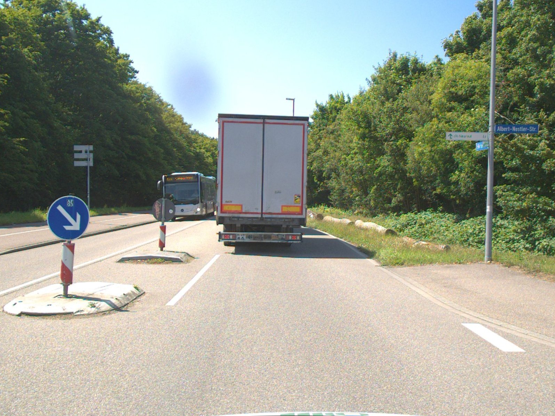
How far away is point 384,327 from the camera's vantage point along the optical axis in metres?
7.02

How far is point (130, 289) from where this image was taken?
8.78 m

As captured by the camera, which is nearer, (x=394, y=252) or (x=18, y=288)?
(x=18, y=288)

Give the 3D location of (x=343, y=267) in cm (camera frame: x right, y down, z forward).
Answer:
(156, 133, 1312)

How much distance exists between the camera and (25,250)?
17.5m

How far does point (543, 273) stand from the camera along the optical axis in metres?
10.9

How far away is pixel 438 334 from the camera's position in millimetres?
6660

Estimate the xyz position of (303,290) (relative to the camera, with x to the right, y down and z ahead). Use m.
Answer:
(0.45, 1.36, 9.68)

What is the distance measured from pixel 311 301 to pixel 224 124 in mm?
7787

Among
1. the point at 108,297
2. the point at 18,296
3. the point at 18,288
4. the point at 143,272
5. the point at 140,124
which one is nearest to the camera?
the point at 108,297

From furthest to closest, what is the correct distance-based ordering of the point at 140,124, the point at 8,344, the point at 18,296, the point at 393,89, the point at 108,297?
1. the point at 140,124
2. the point at 393,89
3. the point at 18,296
4. the point at 108,297
5. the point at 8,344

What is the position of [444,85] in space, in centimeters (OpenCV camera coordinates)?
(736, -514, 2441)

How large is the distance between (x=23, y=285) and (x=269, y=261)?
5867mm

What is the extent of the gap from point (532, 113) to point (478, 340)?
14021mm

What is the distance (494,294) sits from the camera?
9181mm

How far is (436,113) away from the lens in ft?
81.9

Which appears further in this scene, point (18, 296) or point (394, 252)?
point (394, 252)

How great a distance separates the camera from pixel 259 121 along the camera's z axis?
15.3 m

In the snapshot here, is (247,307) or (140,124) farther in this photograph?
(140,124)

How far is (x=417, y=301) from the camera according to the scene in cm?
877

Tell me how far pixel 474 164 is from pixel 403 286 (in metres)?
13.3

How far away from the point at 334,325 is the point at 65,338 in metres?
3.18

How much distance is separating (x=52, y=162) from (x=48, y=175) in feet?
3.51
